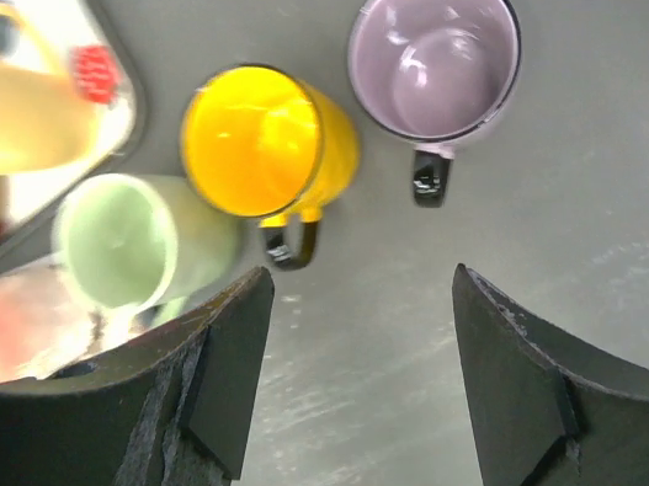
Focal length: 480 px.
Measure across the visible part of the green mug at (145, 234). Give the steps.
Physical size ~ 8.4 cm
Endpoints: (143, 310), (148, 175)
Size in the image = sqrt((148 - 143)**2 + (310 - 175)**2) = 135 px
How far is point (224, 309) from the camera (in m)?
0.105
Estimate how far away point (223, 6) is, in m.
0.370
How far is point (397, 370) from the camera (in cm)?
34.6
